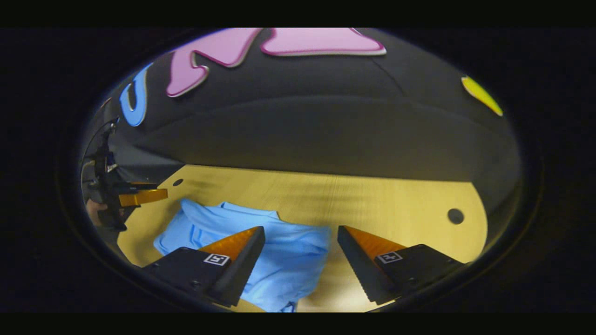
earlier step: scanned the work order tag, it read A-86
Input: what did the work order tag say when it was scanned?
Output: it said A-86
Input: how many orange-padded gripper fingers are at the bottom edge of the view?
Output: there are two of them.
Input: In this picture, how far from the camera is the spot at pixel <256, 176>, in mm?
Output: 450 mm
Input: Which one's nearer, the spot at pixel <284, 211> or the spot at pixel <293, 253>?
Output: the spot at pixel <293, 253>
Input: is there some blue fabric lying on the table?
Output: yes, there is
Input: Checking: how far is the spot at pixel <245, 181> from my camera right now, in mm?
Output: 438 mm
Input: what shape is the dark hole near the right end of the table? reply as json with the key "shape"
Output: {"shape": "round"}
